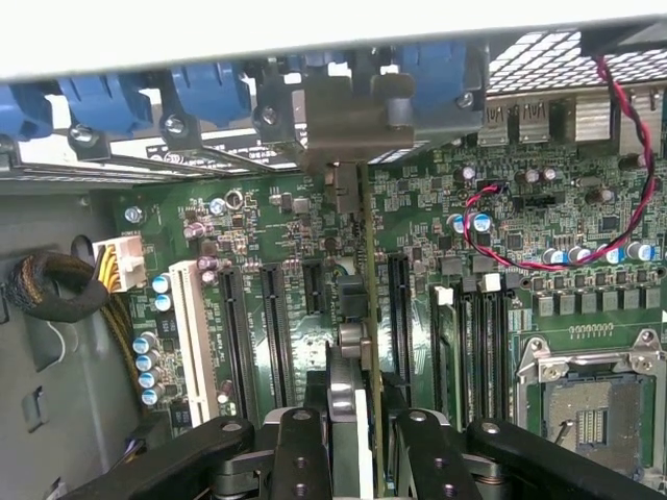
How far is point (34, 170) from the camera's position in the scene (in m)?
0.10

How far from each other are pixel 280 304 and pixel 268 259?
2.3 centimetres

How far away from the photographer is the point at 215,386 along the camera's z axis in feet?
0.68

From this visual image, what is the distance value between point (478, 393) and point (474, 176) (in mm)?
109

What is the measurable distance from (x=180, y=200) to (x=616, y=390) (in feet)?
0.78

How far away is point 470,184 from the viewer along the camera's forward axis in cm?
19.4

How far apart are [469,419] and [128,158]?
0.645ft

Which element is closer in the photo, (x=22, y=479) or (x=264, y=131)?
(x=264, y=131)

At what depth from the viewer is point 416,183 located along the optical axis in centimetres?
19.5

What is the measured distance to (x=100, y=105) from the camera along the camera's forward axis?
0.244ft

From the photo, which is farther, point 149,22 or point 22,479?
point 22,479

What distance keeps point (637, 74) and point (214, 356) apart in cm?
21.1

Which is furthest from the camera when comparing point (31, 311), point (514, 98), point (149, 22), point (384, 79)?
point (514, 98)

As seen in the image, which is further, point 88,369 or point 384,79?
point 88,369

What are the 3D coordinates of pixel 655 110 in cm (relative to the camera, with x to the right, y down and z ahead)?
(12.8, -5.7, 16.1)

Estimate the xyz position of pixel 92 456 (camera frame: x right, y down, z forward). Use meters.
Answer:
(-0.107, 0.090, 0.180)

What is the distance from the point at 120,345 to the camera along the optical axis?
0.670 feet

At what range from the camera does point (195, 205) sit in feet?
0.65

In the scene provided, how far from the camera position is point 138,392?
21.0 cm

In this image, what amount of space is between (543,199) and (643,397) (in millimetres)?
118

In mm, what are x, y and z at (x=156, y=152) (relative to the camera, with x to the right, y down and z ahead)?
(-42, -24, 98)

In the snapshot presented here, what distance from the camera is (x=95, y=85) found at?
0.236ft

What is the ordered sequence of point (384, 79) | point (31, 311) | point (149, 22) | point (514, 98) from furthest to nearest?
point (514, 98)
point (31, 311)
point (384, 79)
point (149, 22)
